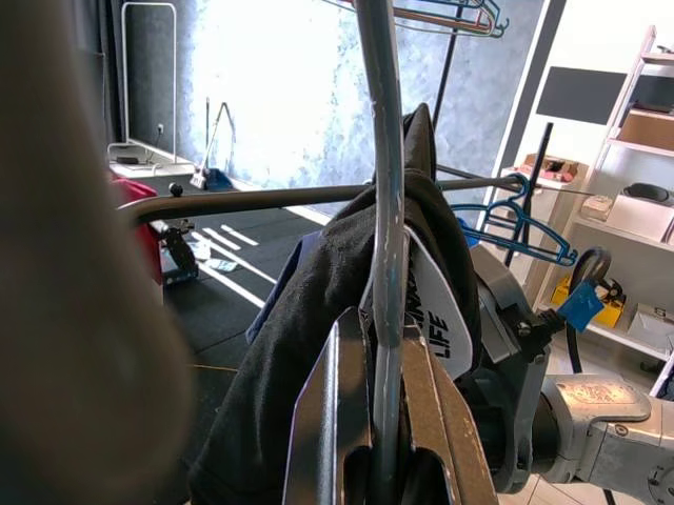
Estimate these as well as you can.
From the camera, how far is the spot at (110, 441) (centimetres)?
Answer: about 13.1 centimetres
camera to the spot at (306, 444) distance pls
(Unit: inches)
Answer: about 2.7 inches
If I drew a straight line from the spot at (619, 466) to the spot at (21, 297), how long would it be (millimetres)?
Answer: about 303 millimetres
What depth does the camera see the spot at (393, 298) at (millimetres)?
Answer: about 77 millimetres
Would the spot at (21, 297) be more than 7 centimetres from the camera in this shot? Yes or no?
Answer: yes
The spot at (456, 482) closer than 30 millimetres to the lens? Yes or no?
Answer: no
